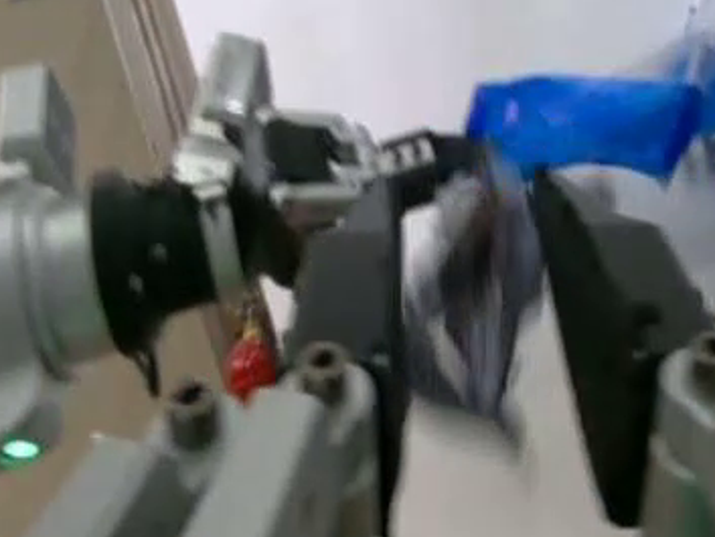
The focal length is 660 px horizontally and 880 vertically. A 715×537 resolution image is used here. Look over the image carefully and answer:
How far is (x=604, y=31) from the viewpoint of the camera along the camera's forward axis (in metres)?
0.487

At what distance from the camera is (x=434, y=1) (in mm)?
603

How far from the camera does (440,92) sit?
0.626 m

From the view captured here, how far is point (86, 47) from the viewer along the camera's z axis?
79.36 inches

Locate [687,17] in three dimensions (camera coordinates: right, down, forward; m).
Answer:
(0.233, -0.132, 0.439)

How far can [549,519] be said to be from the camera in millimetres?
668

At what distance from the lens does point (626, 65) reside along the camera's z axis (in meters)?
0.482

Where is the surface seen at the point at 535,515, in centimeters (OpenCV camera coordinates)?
(18.6, 19.1, 68.2)

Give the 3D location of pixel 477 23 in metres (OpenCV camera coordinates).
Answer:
(0.108, -0.165, 0.574)

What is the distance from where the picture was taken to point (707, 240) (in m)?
0.417

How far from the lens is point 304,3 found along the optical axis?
2.415 ft

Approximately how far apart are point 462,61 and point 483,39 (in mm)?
30

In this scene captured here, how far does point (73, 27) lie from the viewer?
1.998 metres

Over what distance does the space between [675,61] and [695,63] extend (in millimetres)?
40
